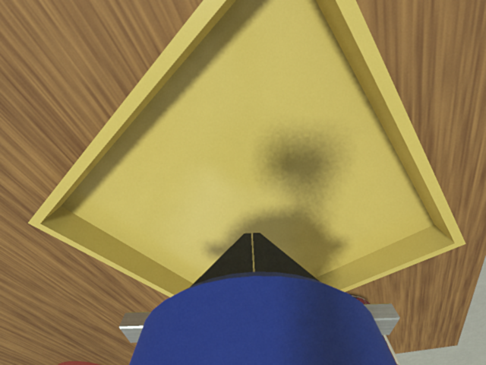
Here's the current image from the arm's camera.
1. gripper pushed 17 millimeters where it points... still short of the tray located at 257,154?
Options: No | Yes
Yes
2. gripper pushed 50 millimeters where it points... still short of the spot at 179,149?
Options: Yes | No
No
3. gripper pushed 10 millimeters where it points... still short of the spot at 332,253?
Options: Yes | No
Yes
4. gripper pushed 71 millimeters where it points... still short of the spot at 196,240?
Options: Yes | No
No
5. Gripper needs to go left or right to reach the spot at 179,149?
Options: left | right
left
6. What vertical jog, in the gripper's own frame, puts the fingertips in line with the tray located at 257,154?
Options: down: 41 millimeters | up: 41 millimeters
up: 41 millimeters
